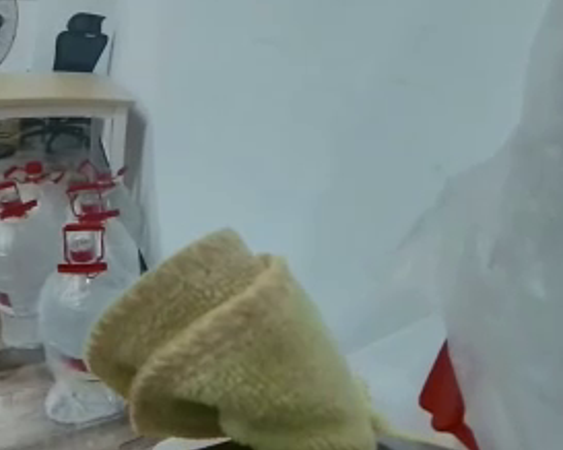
Comparing how far the cloth at pixel <246, 380> and the spot at <312, 238> are from the camera, the nearer is the cloth at pixel <246, 380>.
The distance between the lens and the spot at <196, 87> is 0.770 metres.
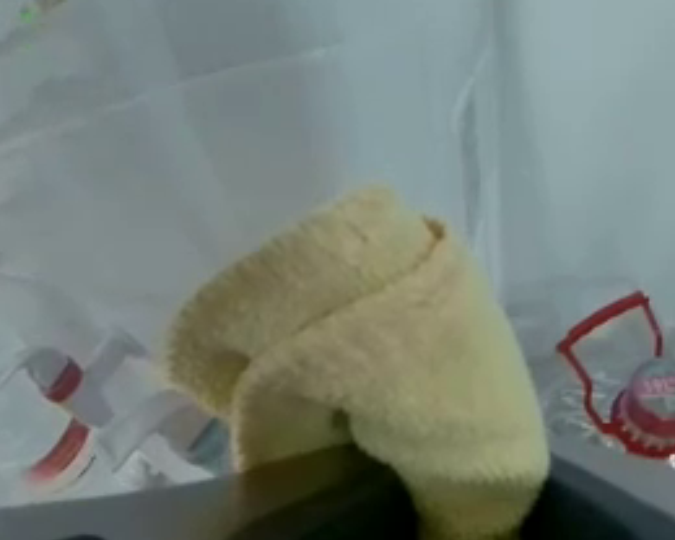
Comparing how far the yellow cloth at pixel <375, 367> and the spot at <598, 185> are from the camera, the nearer is the yellow cloth at pixel <375, 367>.
The distance between the lens and the spot at <629, 125> is 0.260 metres.
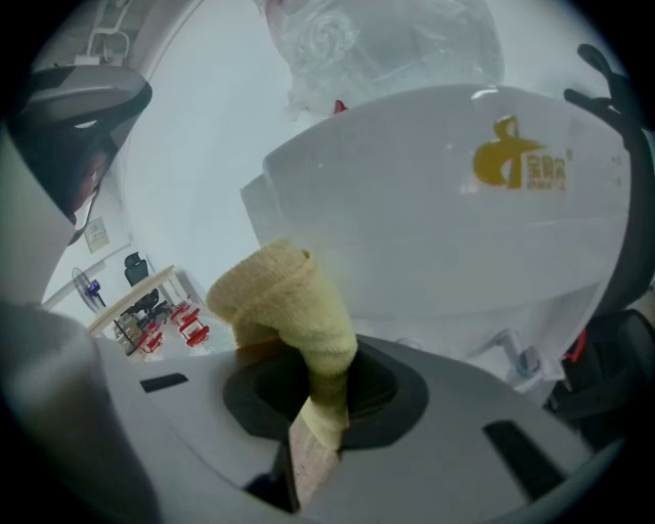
Comparing how far the yellow cloth at pixel <286, 303> and the spot at <310, 114> are from the camera, the nearer is the yellow cloth at pixel <286, 303>.
The distance between the lens and the spot at <243, 342> is 0.063 metres.
